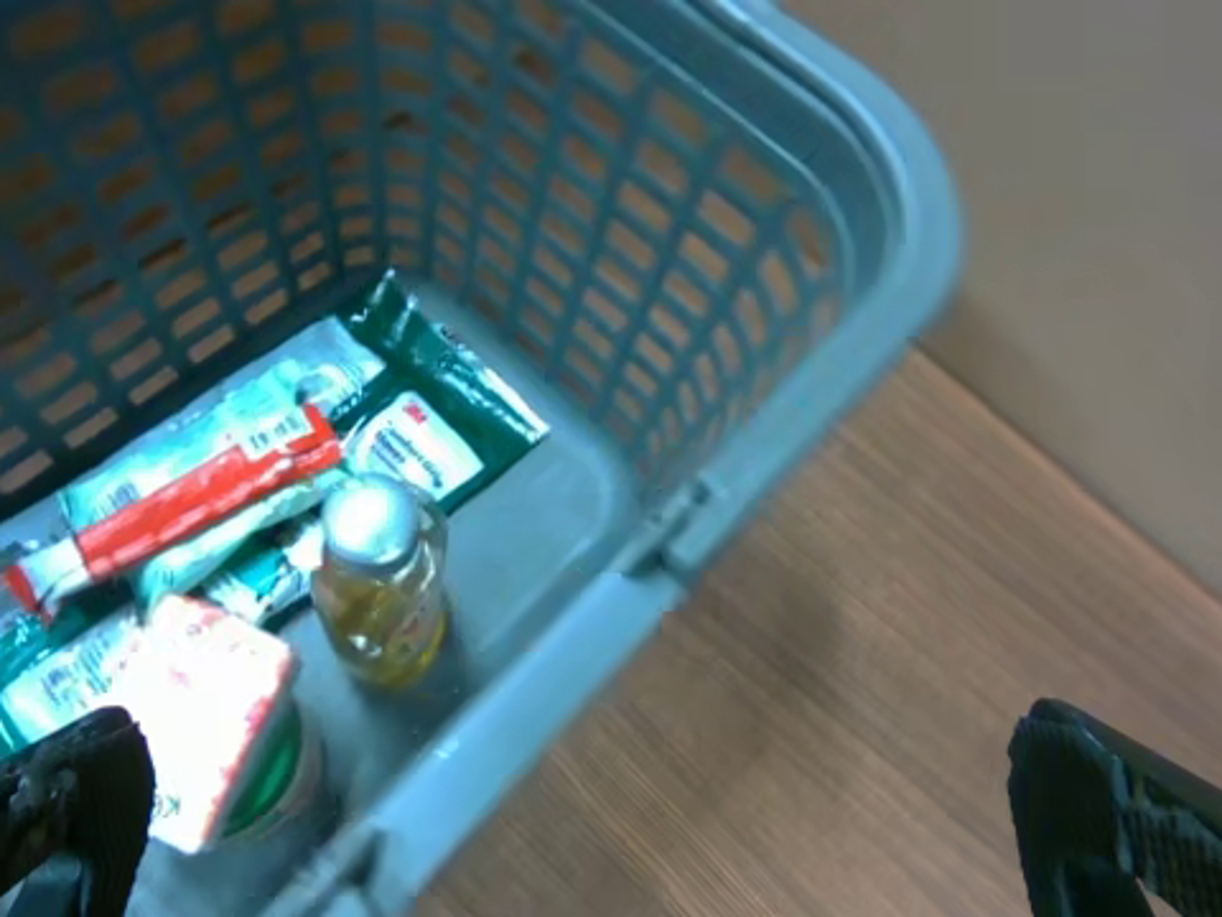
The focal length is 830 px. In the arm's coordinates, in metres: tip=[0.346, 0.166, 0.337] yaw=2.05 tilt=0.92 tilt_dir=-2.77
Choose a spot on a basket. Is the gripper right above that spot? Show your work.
Basket: at (90, 189)
Going straight down, the gripper lands at: (519, 803)
Gap right in the image ≈ -0.171 m
Gap up in the image ≈ 0.228 m
Image right, in the arm's axes = (cos(yaw), sin(yaw)) = (cos(2.05), sin(2.05)) = (-0.461, 0.887)
Image up, in the arm's axes = (-sin(yaw), cos(yaw)) = (-0.887, -0.461)
Move = gap right * image right + gap up * image up = -0.171 * (-0.461, 0.887) + 0.228 * (-0.887, -0.461) = (-0.123, -0.257) m
Goal = tip + move = (0.346, 0.166) + (-0.123, -0.257) = (0.223, -0.091) m
Distance to move = sqrt((-0.123)^2 + (-0.257)^2) = 0.285 m
Lined up (within 0.02 m)? 0.285 >= 0.02, so no
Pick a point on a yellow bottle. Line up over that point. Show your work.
Yellow bottle: at (380, 576)
Going straight down, the gripper lands at: (519, 803)
Gap right in the image ≈ -0.042 m
Gap up in the image ≈ 0.076 m
Image right, in the arm's axes = (cos(yaw), sin(yaw)) = (cos(2.05), sin(2.05)) = (-0.461, 0.887)
Image up, in the arm's axes = (-sin(yaw), cos(yaw)) = (-0.887, -0.461)
Move = gap right * image right + gap up * image up = -0.042 * (-0.461, 0.887) + 0.076 * (-0.887, -0.461) = (-0.048, -0.072) m
Goal = tip + move = (0.346, 0.166) + (-0.048, -0.072) = (0.298, 0.094) m
Distance to move = sqrt((-0.048)^2 + (-0.072)^2) = 0.087 m
Lined up before moving (within 0.02 m)? 0.087 >= 0.02, so no
